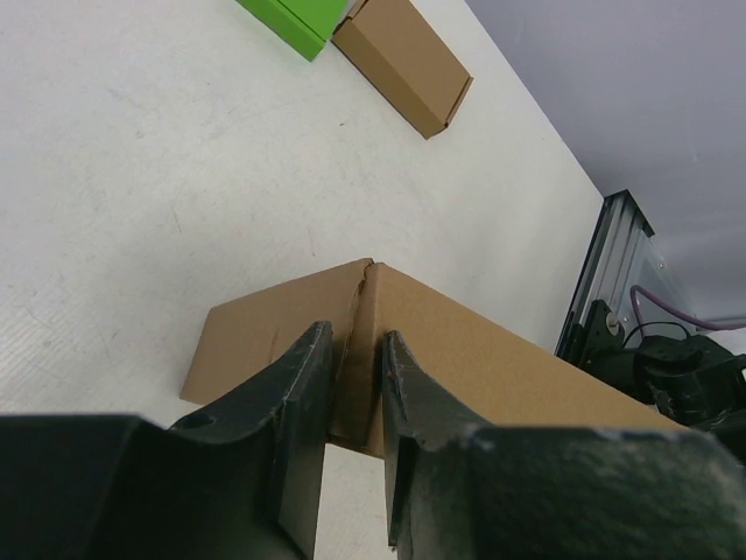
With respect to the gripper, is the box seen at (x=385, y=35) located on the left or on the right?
Looks like right.

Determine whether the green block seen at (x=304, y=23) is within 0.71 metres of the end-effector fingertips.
yes

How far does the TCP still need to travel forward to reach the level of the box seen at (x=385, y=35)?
Approximately 0.346 metres.

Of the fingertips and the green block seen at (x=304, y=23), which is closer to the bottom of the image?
The fingertips are nearer the bottom of the image than the green block seen at (x=304, y=23).

